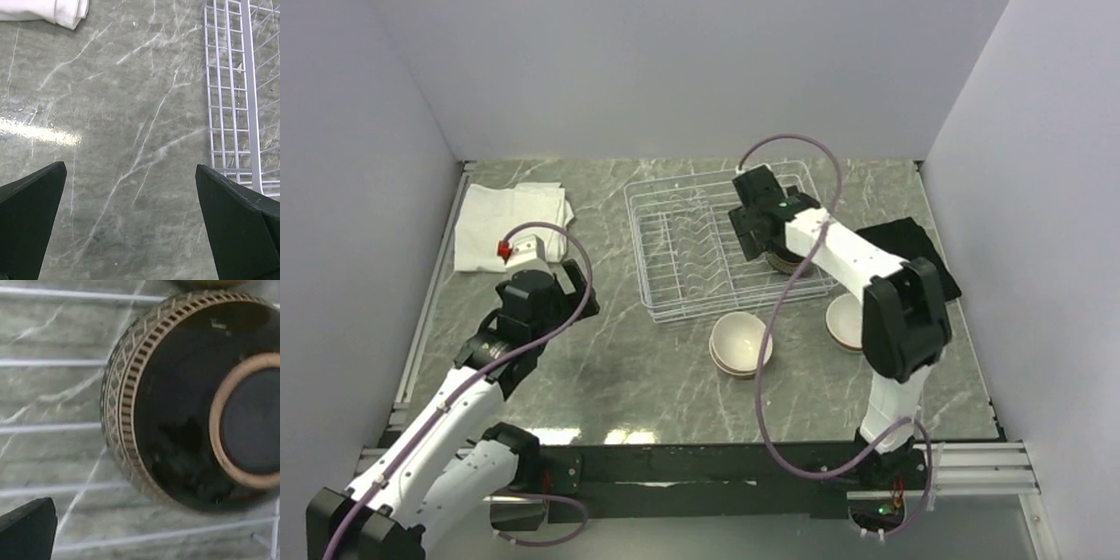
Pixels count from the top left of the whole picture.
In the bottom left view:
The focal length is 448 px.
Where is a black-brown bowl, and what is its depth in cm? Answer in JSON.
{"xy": [218, 418], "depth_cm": 16.9}
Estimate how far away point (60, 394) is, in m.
0.229
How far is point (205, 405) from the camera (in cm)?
16.7
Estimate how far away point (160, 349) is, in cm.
17.8
